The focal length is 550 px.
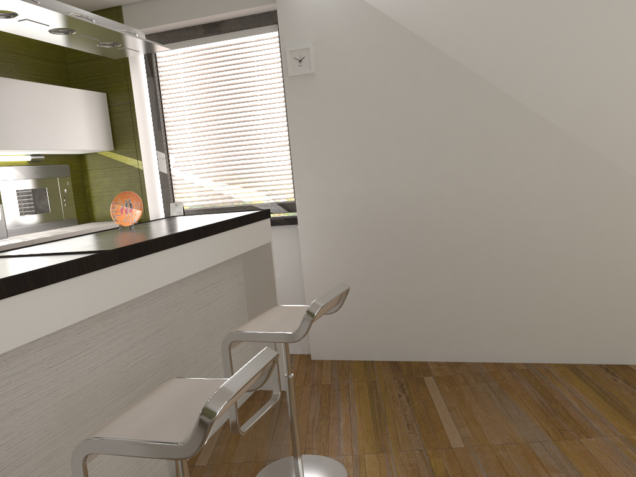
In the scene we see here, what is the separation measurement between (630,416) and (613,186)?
4.24ft

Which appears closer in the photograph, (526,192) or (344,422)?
(344,422)

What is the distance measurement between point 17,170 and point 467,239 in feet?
10.0

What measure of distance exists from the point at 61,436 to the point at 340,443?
131 centimetres

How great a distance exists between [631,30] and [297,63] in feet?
6.44

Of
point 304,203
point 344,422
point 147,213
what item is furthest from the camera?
point 147,213

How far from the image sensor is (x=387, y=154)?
3.56 m

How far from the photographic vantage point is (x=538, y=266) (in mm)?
3395

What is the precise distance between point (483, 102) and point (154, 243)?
7.21 feet

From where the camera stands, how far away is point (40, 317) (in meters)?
1.60

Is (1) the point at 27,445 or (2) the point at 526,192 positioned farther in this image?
(2) the point at 526,192

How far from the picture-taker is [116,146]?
168 inches

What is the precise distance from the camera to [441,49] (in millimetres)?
3370

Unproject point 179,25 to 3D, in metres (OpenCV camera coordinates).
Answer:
(-1.02, -1.57, 4.06)

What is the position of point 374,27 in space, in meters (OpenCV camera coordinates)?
(0.36, -1.33, 3.46)

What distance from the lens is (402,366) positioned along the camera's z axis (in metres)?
3.65

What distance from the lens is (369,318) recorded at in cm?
376

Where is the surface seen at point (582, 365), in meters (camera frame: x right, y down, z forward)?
(1.63, 0.78, 3.38)

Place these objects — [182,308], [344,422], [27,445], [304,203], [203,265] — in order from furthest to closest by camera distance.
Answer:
[304,203] → [344,422] → [182,308] → [203,265] → [27,445]

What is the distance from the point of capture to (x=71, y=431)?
1.97m

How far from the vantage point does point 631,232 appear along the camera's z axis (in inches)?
127

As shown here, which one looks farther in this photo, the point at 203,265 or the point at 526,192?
the point at 526,192

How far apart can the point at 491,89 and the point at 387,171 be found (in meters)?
0.79
